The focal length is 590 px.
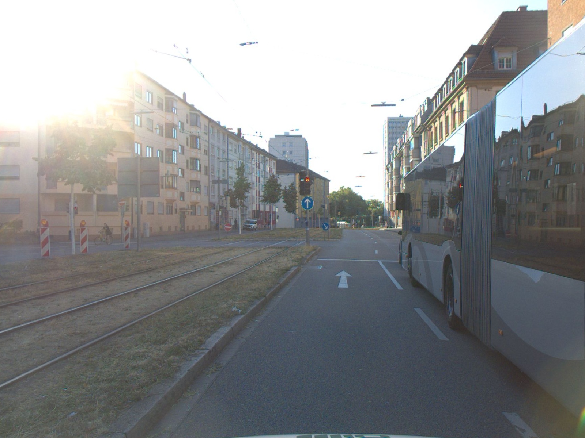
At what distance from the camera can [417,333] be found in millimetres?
8231

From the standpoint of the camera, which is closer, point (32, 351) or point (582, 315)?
point (582, 315)

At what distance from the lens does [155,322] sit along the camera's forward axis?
8647mm

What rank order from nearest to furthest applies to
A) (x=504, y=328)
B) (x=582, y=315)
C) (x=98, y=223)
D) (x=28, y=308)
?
(x=582, y=315)
(x=504, y=328)
(x=28, y=308)
(x=98, y=223)

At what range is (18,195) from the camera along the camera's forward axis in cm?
5178

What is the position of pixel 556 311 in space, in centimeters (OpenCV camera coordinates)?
(194, 65, 428)

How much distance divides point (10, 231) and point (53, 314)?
1861 inches

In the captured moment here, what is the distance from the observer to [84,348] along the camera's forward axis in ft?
22.5

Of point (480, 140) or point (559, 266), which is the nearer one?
point (559, 266)

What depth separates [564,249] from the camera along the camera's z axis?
4167mm

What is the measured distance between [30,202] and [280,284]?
44795 millimetres

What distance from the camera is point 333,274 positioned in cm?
1722

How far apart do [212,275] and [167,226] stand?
52.5 meters

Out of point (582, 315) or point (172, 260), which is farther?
point (172, 260)

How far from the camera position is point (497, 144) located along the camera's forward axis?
20.3ft

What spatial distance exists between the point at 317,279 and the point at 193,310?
21.8ft

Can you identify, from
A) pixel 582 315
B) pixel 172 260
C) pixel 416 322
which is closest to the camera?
pixel 582 315

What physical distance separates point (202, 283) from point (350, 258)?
35.9 ft

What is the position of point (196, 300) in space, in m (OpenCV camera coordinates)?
(-1.75, 1.41, 10.82)

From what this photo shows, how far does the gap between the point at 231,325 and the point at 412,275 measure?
7.84 m

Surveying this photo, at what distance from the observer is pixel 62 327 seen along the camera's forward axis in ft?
28.0

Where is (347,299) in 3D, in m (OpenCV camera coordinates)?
(1.11, 1.54, 11.72)

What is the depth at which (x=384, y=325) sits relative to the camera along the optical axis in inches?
346
